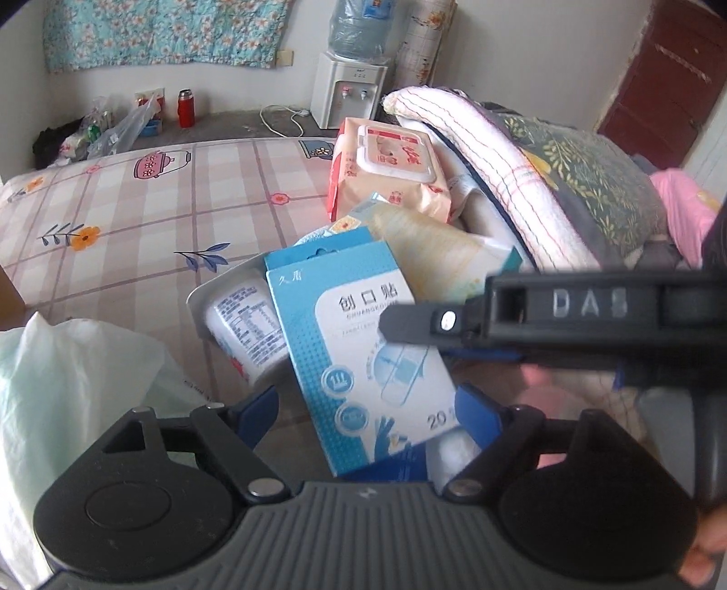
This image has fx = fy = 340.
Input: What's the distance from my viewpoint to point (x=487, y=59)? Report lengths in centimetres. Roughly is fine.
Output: 146 centimetres.
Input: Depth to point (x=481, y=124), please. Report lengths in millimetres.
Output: 350 millimetres.
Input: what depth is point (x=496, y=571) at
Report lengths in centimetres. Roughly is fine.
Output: 4 centimetres.
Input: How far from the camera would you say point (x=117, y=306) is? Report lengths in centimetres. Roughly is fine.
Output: 22 centimetres.
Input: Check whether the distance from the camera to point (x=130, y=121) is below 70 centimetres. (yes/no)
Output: No.
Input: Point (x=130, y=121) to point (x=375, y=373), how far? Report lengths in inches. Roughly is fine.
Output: 63 inches.
